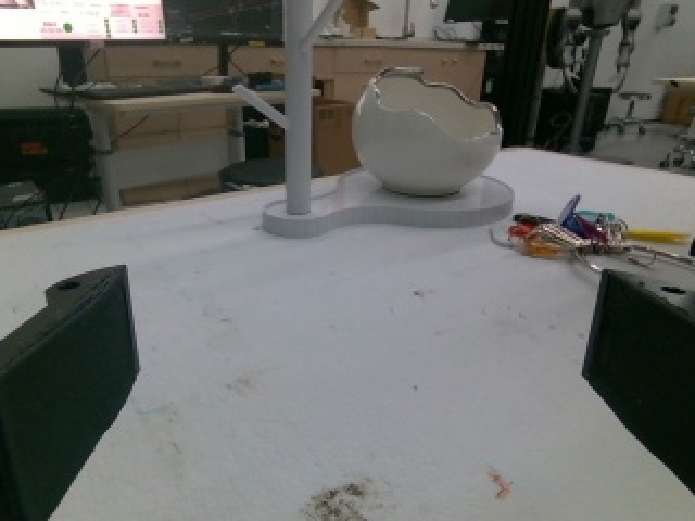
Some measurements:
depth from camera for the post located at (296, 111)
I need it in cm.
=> 34.5 cm.
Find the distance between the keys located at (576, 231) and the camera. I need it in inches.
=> 14.4 in.
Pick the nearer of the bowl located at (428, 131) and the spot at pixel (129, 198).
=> The bowl located at (428, 131).
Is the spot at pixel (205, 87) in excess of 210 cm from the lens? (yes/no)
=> No.
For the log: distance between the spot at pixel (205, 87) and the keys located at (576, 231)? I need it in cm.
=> 151.5 cm.
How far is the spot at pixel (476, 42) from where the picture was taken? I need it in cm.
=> 344.3 cm.
